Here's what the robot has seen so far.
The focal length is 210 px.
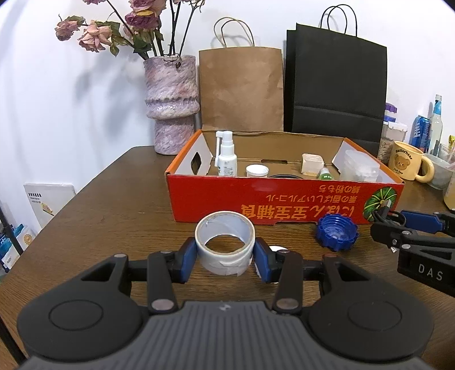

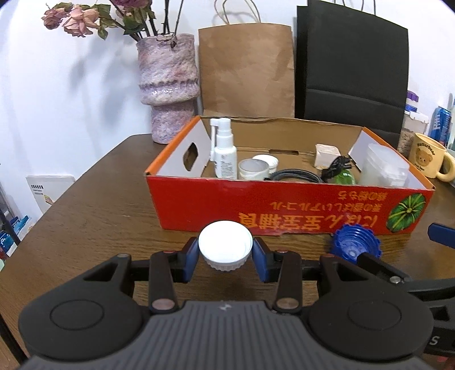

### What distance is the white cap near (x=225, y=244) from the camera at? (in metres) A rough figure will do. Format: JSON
{"result_m": 0.15}

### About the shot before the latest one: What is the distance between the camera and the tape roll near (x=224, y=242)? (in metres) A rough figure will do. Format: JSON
{"result_m": 0.25}

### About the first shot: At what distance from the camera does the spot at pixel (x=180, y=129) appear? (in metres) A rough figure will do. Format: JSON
{"result_m": 0.49}

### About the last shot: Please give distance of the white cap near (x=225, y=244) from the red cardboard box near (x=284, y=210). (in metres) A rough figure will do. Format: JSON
{"result_m": 0.08}

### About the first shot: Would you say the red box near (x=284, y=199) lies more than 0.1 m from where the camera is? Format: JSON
{"result": true}

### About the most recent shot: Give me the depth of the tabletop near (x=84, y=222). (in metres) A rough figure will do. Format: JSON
{"result_m": 0.24}

